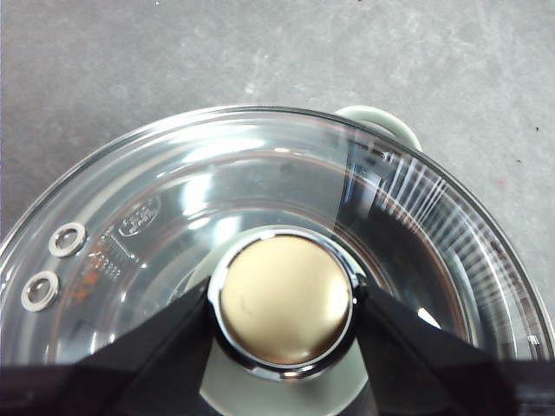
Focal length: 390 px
closest to cam between the spot at [95, 112] and the spot at [223, 199]? Reply in plain English. That would be the spot at [223, 199].
Please compute the straight-line distance between the spot at [402, 387] and the spot at [180, 99]. Reply in plain English. Straight line: 35.5 cm.
What depth does the camera see the spot at [402, 387] at? Reply in plain English. It's roughly 8.7 cm from the lens.
So which is further, the spot at [140, 334] or the spot at [49, 140]? Reply in plain English. The spot at [49, 140].
please estimate depth for the spot at [180, 99]
Reply in plain English. Around 38.4 cm.
Roughly how far is the spot at [140, 334] from the spot at [223, 199] in the actual scene? Reply in plain English. roughly 13.0 cm
Checking: how far is the spot at [482, 287] from my camera right now? Reply in plain English. 19.5 cm from the camera.
